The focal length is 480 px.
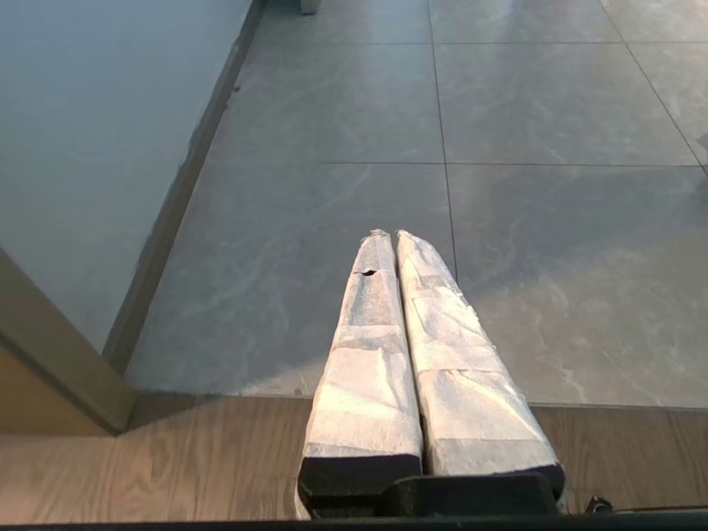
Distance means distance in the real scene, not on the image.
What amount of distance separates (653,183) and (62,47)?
46.79 inches

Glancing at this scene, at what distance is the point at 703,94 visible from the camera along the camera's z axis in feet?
4.416

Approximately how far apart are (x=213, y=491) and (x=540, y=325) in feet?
2.018

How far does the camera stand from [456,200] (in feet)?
3.606

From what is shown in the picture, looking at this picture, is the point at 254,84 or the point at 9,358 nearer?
the point at 9,358

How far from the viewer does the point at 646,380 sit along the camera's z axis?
0.804 meters

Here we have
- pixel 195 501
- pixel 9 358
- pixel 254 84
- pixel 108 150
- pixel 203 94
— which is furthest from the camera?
pixel 254 84

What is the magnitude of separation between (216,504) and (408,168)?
82.3 cm

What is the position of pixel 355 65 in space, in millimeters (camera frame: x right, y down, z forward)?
(3, -615, 1495)

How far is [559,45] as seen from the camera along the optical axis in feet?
5.066

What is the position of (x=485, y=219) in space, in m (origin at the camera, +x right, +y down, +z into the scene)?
(0.284, -0.099, 1.055)

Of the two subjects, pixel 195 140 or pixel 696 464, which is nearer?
pixel 696 464

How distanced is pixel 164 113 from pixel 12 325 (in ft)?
1.975

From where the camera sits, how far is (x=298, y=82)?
4.724 feet

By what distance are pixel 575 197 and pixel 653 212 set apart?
16.2 cm

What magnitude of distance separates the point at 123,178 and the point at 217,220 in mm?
255

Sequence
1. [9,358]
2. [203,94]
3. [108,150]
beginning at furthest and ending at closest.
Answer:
[203,94]
[108,150]
[9,358]

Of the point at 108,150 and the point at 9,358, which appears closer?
the point at 9,358

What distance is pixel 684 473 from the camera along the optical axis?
2.324 feet

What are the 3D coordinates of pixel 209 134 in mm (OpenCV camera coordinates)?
(-374, -337, 1249)

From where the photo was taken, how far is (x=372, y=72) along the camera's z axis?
1466 mm

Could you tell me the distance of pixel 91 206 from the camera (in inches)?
29.42

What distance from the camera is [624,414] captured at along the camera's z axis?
76.9 centimetres
